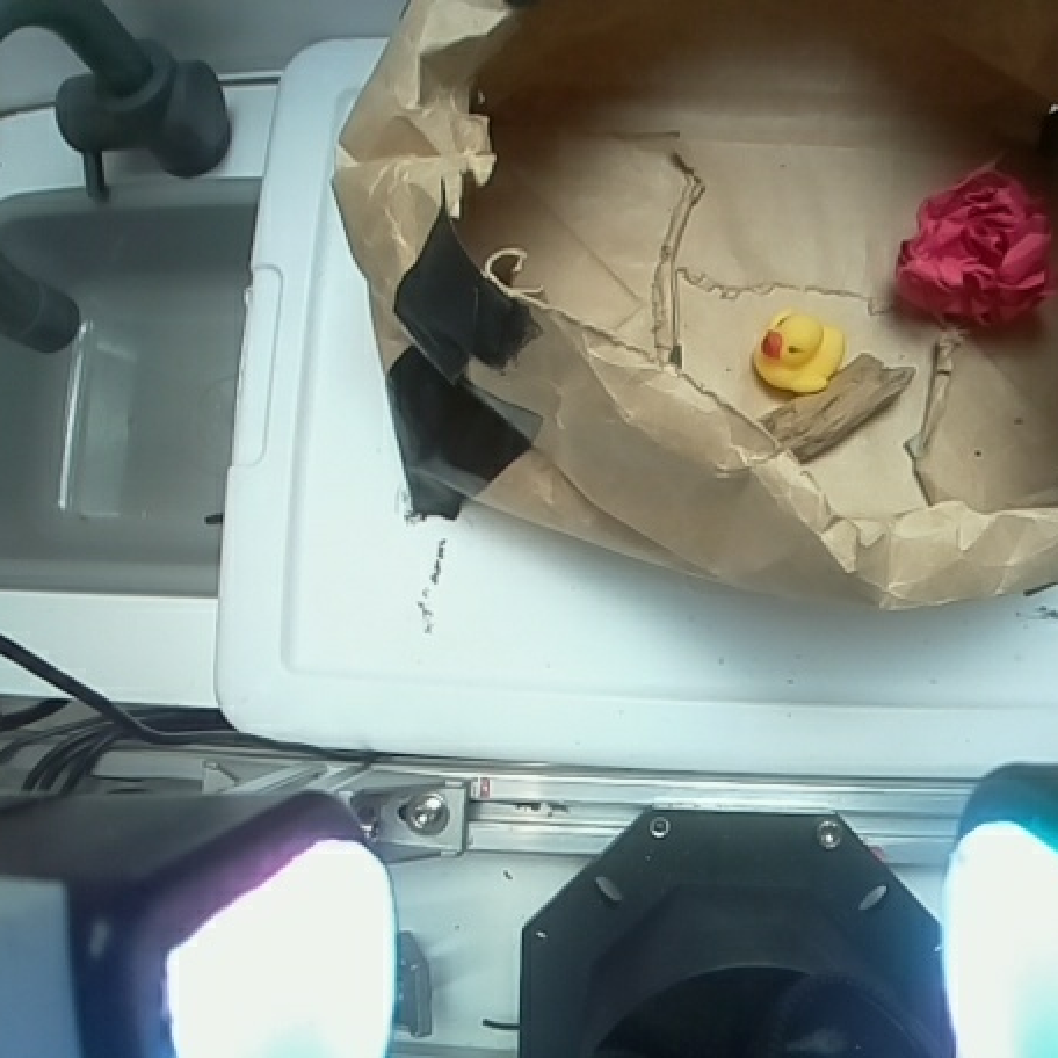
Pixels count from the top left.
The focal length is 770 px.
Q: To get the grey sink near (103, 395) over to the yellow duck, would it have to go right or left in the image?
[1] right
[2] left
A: 1
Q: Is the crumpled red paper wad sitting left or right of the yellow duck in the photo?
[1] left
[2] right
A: 2
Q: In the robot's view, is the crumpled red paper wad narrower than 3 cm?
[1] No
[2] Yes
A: 1
